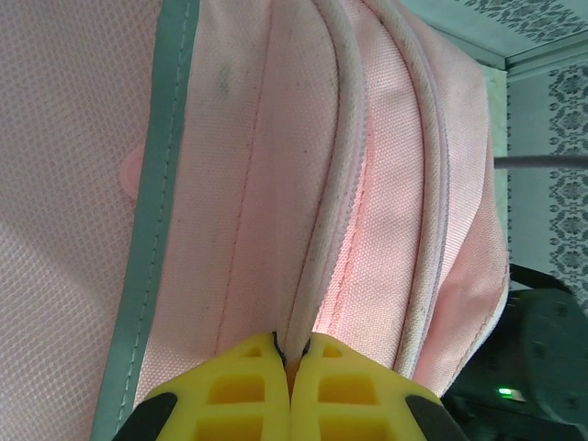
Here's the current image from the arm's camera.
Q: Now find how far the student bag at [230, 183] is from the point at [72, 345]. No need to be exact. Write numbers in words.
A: seven centimetres
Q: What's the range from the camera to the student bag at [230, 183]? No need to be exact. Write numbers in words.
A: eleven centimetres
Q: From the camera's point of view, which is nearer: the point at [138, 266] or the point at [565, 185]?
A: the point at [138, 266]
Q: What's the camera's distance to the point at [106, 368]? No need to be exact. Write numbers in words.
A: eleven centimetres
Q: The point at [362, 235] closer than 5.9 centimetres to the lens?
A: no
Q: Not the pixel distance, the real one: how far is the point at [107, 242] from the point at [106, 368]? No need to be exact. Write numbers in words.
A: four centimetres
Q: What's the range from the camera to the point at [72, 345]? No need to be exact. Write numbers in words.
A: eleven centimetres
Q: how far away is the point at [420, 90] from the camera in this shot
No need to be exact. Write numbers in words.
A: eleven centimetres
